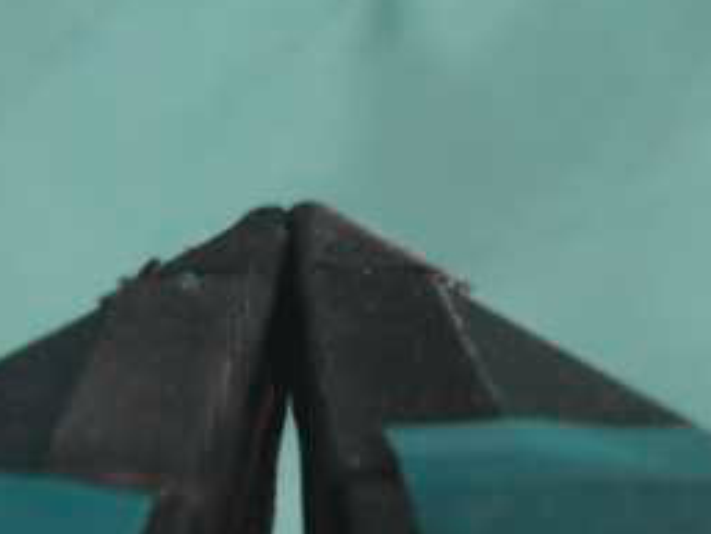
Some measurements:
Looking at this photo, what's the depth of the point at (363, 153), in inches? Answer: The point at (363, 153) sits about 17.4 in away.
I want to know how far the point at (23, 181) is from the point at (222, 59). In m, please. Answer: About 0.055 m apart.
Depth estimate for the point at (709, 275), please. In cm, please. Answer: The camera is 49.3 cm from the point at (709, 275).
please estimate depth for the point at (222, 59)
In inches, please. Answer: Around 16.5 in.
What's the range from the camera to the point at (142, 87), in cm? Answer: 41.2 cm from the camera.
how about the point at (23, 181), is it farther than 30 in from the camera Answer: No.
